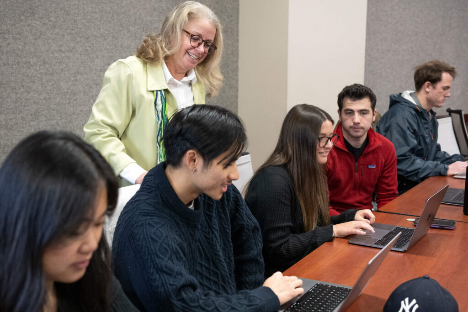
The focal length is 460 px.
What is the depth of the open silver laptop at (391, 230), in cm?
166.6
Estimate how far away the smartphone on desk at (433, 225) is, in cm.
184.3
